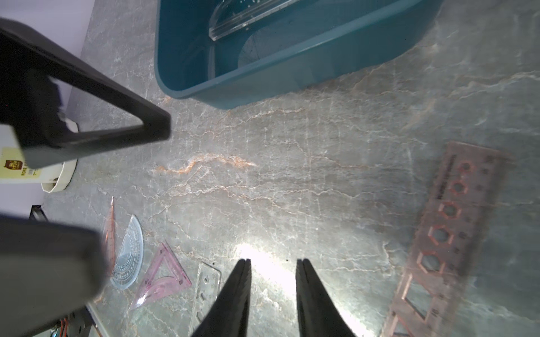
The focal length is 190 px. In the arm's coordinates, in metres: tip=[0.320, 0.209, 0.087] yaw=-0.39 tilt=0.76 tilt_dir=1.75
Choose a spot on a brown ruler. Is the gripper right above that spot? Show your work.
Brown ruler: at (447, 230)
Spot straight below the gripper: (313, 239)
Error right in the image: about 0.091 m
Error up in the image: about 0.015 m
Image right, in the arm's axes = (cos(yaw), sin(yaw)) = (cos(-0.39), sin(-0.39)) = (0.925, -0.380)
Image up, in the arm's axes = (-sin(yaw), cos(yaw)) = (0.380, 0.925)
Move = error right * image right + error up * image up = 0.091 * (0.925, -0.380) + 0.015 * (0.380, 0.925) = (0.090, -0.021) m
Target = tip + move = (0.320, 0.209) + (0.090, -0.021) = (0.410, 0.188) m
Length of the move = sqrt(0.090^2 + (-0.021)^2) = 0.092 m
Lined up (within 0.02 m)? 0.092 >= 0.02, so no
